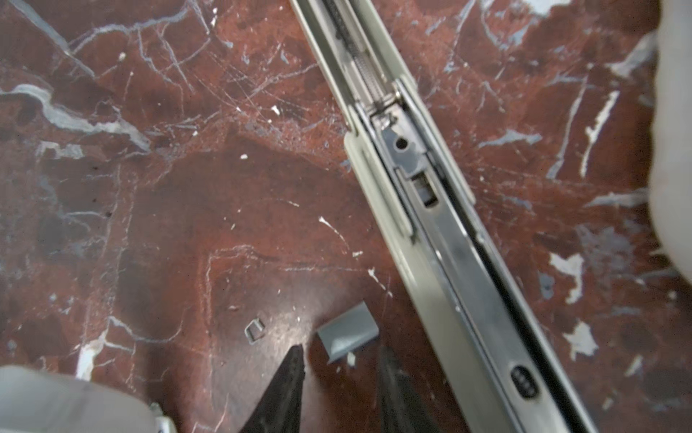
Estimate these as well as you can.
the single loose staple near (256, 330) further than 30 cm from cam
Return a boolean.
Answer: false
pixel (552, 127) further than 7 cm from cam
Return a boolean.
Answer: true
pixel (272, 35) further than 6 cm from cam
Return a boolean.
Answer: true
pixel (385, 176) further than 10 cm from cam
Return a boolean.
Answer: false
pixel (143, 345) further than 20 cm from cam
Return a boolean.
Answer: false
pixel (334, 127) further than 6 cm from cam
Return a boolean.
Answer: true
